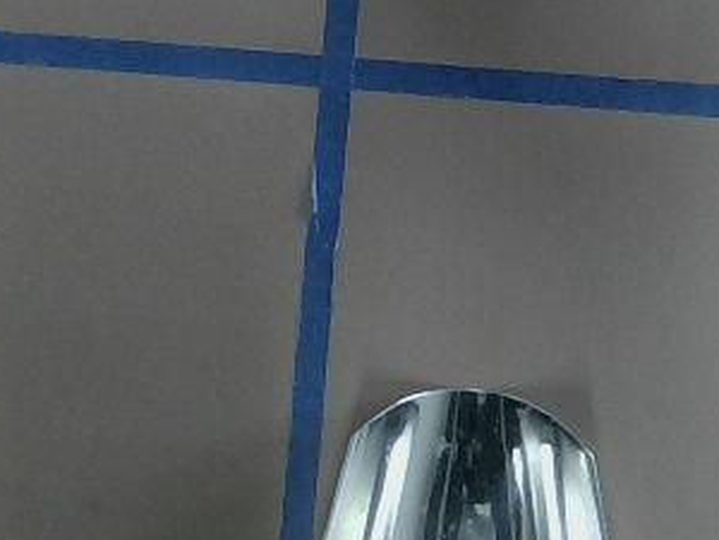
The surface at (x=466, y=114) lies at roughly 33.9 cm from the camera.
From where the picture was taken, the surface at (x=674, y=332) is about 33.4 cm away.
The range from the camera to the surface at (x=34, y=438) is 34.8 cm.
From the surface at (x=178, y=176) to the surface at (x=121, y=313) it is 4.6 cm.
The distance from the camera to the surface at (x=121, y=313) is 34.6 cm.
The camera is separated from the surface at (x=617, y=27) by 33.6 cm.
The z-distance from the camera to the surface at (x=178, y=176) is 34.5 cm.
